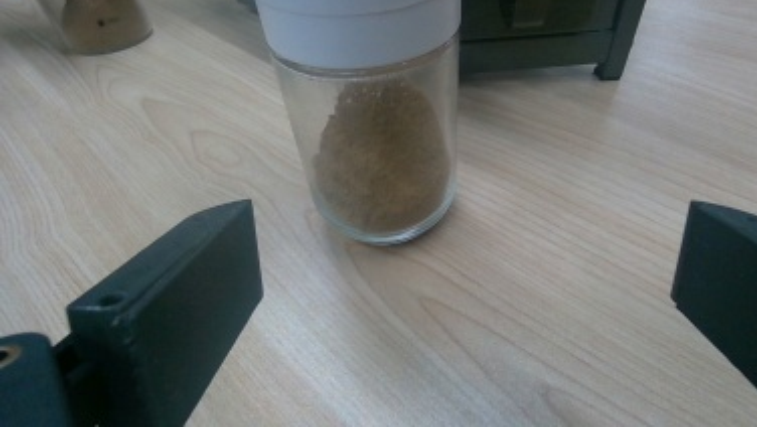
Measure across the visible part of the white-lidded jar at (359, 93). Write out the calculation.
Physical size ≈ 5.1 cm
Endpoints: (282, 93), (456, 93)
Apparent size = 456 - 282 = 174 px
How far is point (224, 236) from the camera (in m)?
0.079
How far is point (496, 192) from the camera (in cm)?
18.8
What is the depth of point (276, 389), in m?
0.130
